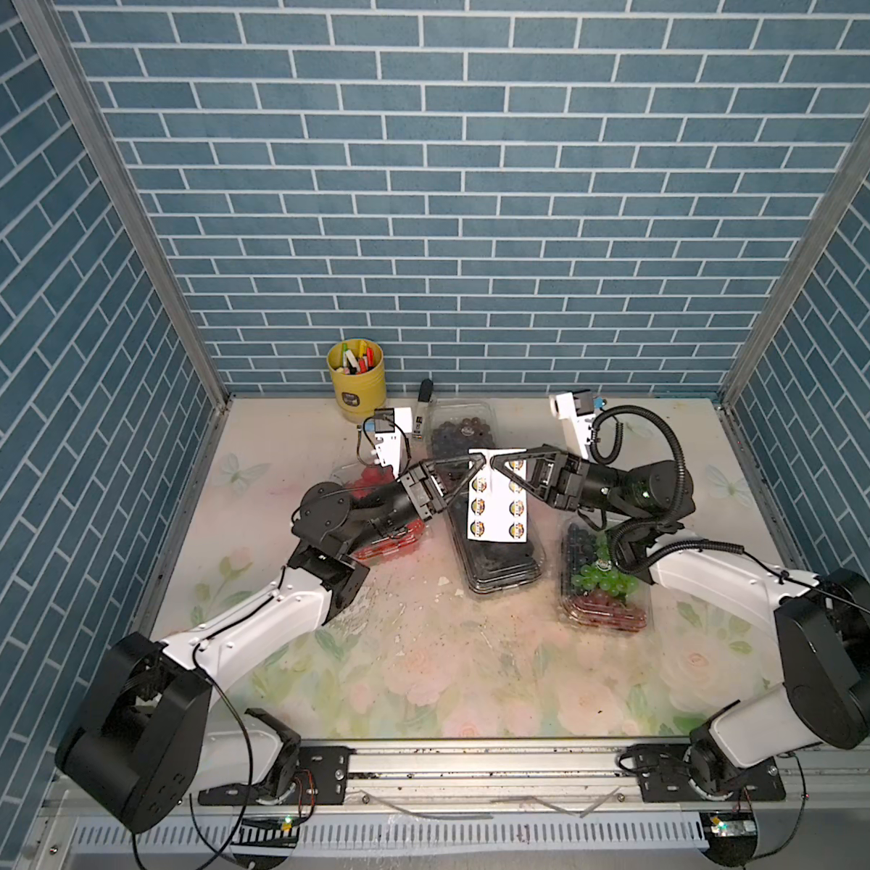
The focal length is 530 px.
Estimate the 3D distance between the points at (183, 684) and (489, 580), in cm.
50.5
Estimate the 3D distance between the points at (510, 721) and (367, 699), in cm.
22.0
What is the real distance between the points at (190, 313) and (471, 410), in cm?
60.9
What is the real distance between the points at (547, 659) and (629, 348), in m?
0.683
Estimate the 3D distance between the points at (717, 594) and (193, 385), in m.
1.085
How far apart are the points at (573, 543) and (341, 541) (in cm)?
47.1
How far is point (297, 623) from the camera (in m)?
0.562
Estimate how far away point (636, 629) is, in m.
0.847
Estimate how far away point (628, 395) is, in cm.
127.6
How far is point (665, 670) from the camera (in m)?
0.850
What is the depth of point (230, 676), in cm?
48.1
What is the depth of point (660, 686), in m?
0.840
